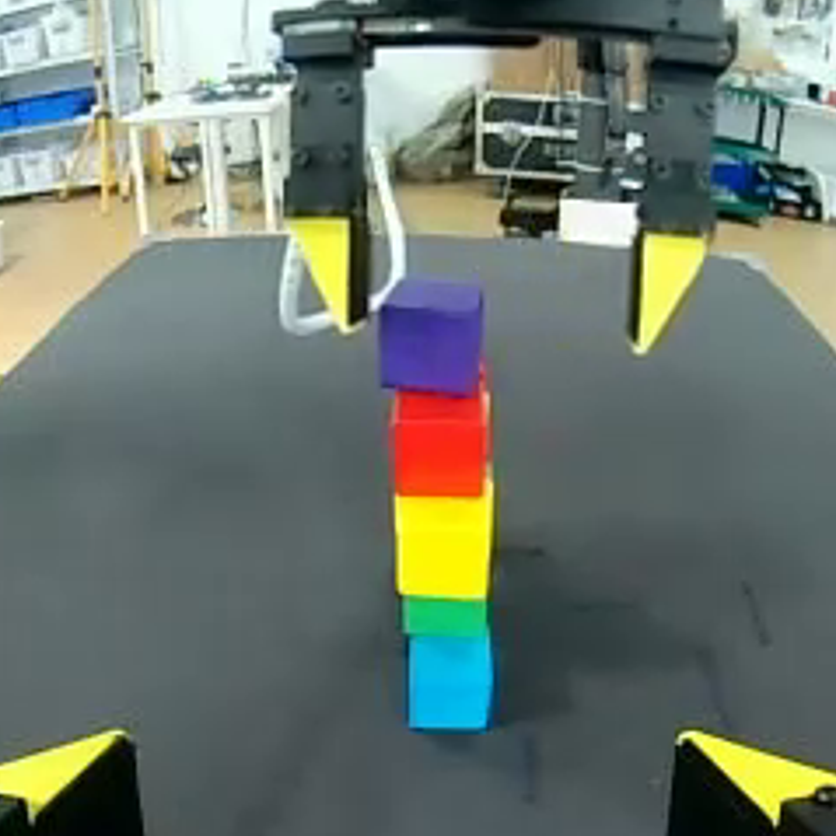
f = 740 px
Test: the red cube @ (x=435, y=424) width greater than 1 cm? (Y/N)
Y
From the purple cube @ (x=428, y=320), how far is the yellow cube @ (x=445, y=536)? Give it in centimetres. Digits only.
7
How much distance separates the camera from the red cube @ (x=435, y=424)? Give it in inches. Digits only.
9
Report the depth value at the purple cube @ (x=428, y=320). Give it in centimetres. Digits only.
22
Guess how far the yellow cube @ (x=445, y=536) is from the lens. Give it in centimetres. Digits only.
24
